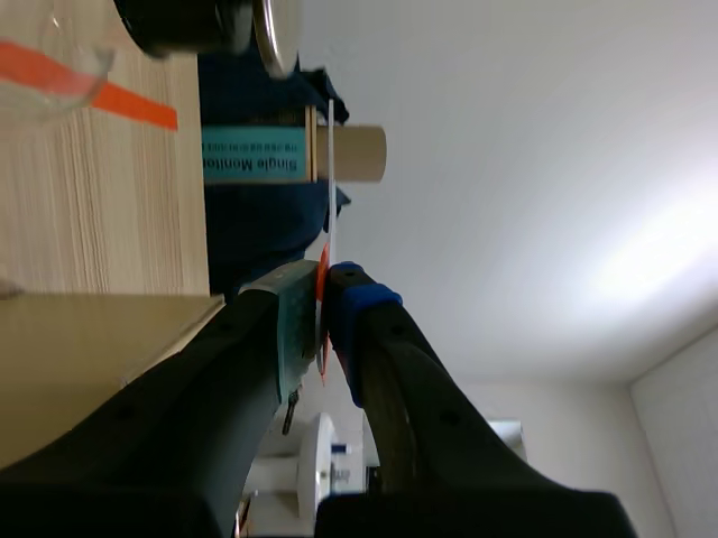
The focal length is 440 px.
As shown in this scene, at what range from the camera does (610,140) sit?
3.539ft

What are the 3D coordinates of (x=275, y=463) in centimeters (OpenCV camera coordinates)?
(-45.4, 98.8, 218.6)

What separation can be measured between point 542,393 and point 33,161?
8.919 ft

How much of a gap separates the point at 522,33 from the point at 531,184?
447mm

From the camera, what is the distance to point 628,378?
240.6 cm

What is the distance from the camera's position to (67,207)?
0.255m

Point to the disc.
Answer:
(332, 168)

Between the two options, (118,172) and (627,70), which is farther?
(627,70)

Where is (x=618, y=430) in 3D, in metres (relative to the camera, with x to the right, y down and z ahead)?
(1.399, 0.912, 2.401)

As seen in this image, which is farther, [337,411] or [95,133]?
[337,411]

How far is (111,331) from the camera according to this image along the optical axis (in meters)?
0.178

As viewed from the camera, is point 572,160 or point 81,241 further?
point 572,160

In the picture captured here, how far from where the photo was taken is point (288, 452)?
2440 millimetres

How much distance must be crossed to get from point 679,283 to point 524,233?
68.2 cm

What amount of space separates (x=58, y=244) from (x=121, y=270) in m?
0.068

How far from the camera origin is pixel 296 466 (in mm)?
2159

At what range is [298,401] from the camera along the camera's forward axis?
260.9 centimetres

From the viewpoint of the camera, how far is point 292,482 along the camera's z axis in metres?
2.143
